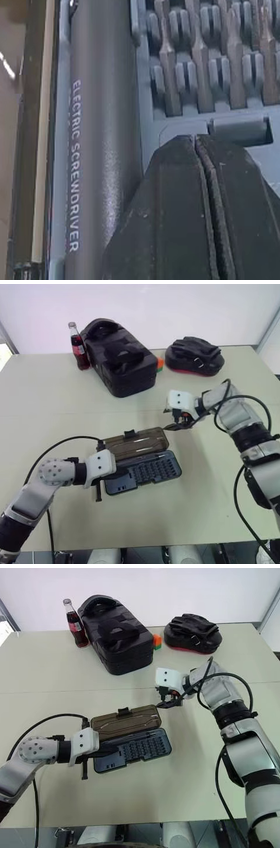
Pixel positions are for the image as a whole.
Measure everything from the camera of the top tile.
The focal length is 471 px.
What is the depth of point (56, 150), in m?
0.109
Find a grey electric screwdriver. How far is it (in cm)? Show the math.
Location: (93, 78)
Edge pixels: (72, 125), (137, 127)
Size in pixels = √((137 − 72)² + (127 − 125)²) = 65 px
Physical size ≈ 1.5 cm
Distance from the camera = focal length × physical size ÷ size in pixels = 471 × 1.5 ÷ 65 = 10.9 cm
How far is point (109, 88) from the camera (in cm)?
10.6
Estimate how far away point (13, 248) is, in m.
0.104
